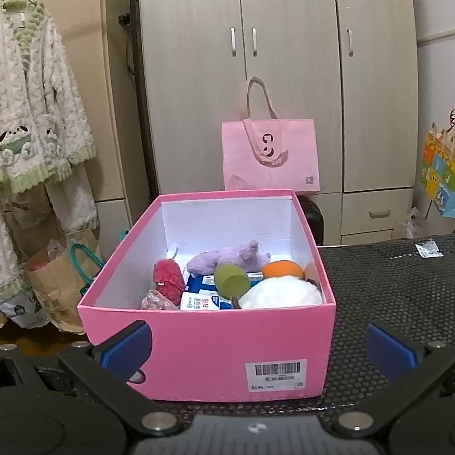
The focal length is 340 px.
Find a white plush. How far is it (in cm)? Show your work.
Location: (282, 291)
Opposite edges: (245, 293), (318, 290)
Apparent size = √((318 - 245)² + (293 - 290)²) = 73 px
True size ≈ 6.1 cm
Distance = focal length · true size / apparent size = 340 · 6.1 / 73 = 28.4 cm
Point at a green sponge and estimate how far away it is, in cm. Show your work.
Location: (232, 281)
Opposite edges: (214, 282), (249, 279)
Apparent size = √((249 - 214)² + (282 - 279)²) = 35 px
True size ≈ 4.2 cm
Distance = focal length · true size / apparent size = 340 · 4.2 / 35 = 40.8 cm
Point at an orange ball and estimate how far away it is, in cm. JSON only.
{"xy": [277, 267], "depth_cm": 40.2}
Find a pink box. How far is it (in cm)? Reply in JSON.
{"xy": [207, 356], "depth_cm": 25.6}
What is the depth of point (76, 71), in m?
1.041
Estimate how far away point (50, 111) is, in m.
0.924
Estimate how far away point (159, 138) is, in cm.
111.3
